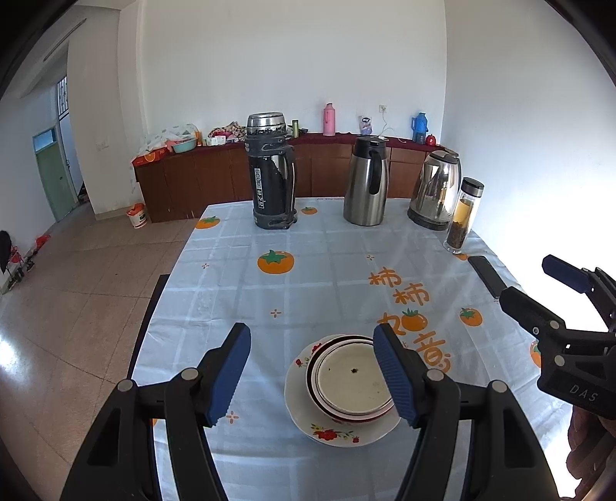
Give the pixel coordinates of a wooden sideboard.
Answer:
(215, 177)

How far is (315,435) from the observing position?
9.61 inches

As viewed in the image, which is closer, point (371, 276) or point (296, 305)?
point (296, 305)

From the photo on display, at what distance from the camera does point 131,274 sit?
1764mm

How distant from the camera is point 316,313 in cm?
45.5

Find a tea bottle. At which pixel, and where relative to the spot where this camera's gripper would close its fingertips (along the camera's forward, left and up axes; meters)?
[464,216], offset (0.407, -0.419, 0.168)

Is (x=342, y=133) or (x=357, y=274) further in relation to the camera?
(x=342, y=133)

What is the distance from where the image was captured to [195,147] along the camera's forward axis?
2143mm

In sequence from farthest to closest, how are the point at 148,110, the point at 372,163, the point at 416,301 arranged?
the point at 148,110, the point at 372,163, the point at 416,301

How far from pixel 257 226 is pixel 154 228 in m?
2.43

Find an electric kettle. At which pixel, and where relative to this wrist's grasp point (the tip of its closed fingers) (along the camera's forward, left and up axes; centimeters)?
(437, 193), offset (51.9, -40.2, 26.3)

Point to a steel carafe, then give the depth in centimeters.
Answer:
[365,181], 61.5 centimeters

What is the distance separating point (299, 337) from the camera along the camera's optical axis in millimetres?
411

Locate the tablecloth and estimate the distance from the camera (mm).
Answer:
(308, 285), 511 mm

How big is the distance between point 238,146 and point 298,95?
88.1 cm

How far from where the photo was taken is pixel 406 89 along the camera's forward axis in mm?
1967

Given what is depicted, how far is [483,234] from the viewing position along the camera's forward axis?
1800 millimetres

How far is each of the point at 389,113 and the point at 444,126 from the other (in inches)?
28.29

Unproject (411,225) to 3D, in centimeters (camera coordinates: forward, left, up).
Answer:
(71.2, -32.7, 13.0)

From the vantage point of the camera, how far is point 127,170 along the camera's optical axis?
234.5cm

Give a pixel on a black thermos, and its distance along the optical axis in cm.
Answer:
(271,174), 58.3 cm

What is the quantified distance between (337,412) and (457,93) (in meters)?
2.96

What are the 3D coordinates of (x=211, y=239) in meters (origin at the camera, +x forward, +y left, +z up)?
(0.655, 0.294, 0.077)
